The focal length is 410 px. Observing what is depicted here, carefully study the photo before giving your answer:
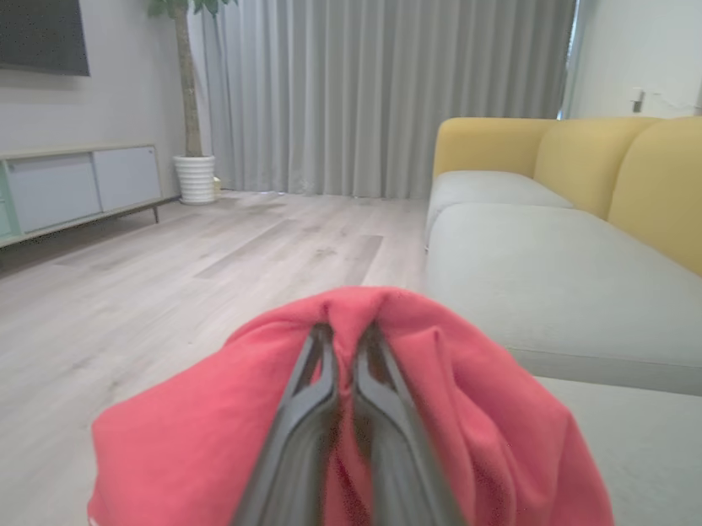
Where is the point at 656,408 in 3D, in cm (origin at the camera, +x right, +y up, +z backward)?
(29.9, -14.2, -38.8)

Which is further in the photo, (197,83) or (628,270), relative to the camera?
(197,83)

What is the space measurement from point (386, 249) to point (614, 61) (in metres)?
1.72

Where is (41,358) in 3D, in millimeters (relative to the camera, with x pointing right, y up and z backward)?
(-899, -277, -1138)

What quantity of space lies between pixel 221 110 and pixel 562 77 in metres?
2.99

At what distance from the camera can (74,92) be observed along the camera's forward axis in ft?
8.10

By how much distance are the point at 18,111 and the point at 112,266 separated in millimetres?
1035

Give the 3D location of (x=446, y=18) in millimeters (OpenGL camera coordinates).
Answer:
(768, 1958, -3435)

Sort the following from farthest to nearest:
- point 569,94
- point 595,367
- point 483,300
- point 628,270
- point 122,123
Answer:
point 569,94 > point 122,123 > point 628,270 > point 483,300 > point 595,367

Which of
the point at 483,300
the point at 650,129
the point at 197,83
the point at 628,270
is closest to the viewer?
the point at 483,300

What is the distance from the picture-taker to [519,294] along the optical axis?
70.3 cm

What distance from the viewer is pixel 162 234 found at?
248.2 cm

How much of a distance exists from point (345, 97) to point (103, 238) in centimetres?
236.0

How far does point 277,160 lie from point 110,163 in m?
1.90

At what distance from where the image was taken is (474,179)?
229.8cm

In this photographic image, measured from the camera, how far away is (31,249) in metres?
2.16

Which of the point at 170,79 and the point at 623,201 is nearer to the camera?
the point at 623,201

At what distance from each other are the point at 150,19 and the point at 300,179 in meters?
1.70

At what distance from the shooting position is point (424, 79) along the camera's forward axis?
3601mm

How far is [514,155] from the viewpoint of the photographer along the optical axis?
107.54 inches

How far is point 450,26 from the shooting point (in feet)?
11.31

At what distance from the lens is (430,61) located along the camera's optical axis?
11.653 ft

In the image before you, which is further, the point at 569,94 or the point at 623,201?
the point at 569,94
